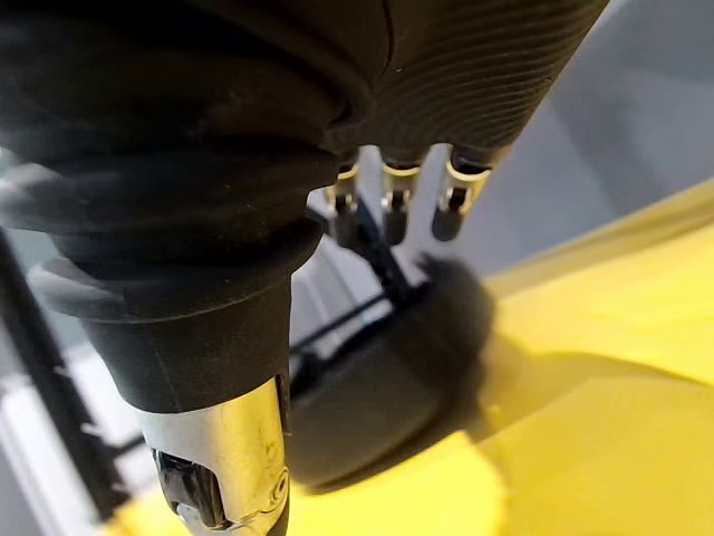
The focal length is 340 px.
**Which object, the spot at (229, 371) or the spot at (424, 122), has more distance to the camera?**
spot at (424, 122)

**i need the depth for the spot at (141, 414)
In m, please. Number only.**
0.074

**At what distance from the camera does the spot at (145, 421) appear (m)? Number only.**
0.074

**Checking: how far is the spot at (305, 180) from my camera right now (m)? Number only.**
0.060

